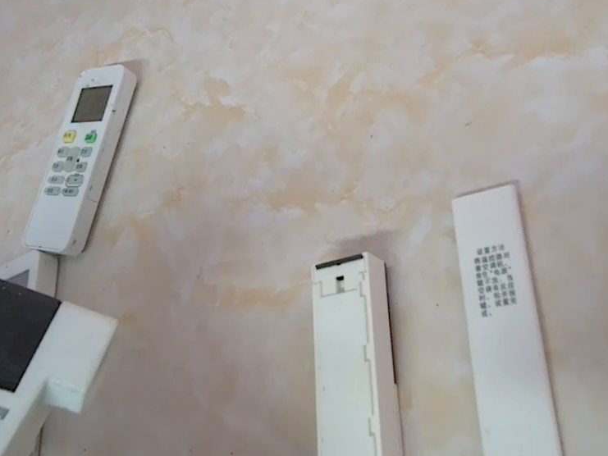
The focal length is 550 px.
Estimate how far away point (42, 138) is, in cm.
45.0
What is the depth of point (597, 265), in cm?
21.5
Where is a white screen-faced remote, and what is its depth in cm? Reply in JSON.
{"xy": [84, 141], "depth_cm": 38.6}
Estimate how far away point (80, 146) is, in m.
0.39
